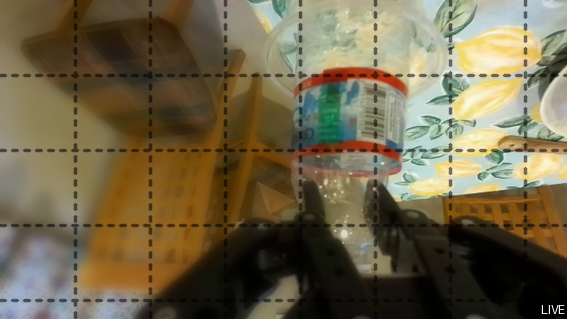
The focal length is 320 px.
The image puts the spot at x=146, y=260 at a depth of 98 centimeters.
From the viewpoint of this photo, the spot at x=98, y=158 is 120 centimeters away.
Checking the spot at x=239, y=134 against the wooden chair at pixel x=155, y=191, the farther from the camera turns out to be the spot at x=239, y=134.
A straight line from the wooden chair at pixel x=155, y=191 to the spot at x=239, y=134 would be 46 centimeters long.
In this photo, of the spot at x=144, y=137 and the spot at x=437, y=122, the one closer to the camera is the spot at x=437, y=122.
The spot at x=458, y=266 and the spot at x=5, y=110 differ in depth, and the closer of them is the spot at x=458, y=266.
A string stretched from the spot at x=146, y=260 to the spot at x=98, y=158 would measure 47 centimeters.
